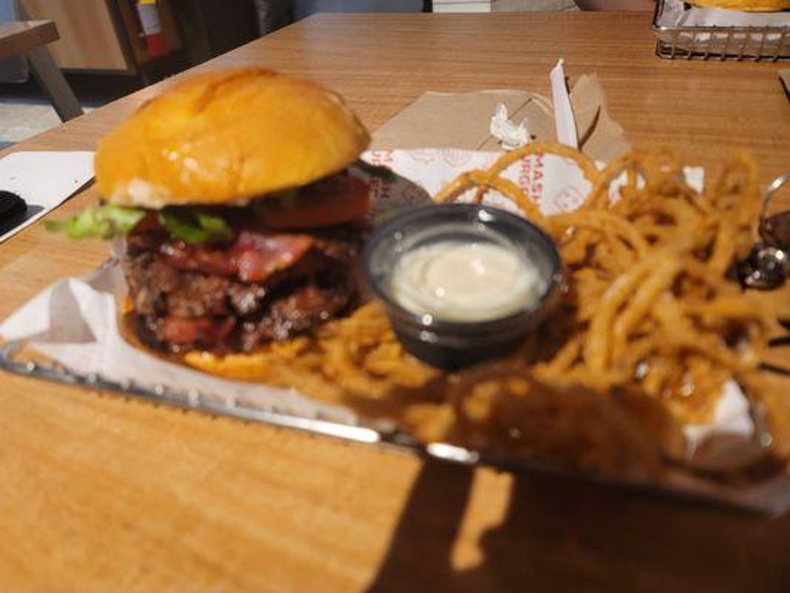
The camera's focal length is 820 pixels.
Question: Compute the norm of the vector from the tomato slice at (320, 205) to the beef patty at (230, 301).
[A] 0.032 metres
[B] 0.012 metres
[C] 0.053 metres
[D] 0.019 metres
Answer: [C]

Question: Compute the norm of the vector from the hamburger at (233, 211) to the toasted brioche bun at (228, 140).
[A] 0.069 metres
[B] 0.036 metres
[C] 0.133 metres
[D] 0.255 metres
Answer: [B]

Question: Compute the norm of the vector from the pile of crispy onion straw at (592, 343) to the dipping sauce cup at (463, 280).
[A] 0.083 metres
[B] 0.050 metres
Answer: [B]

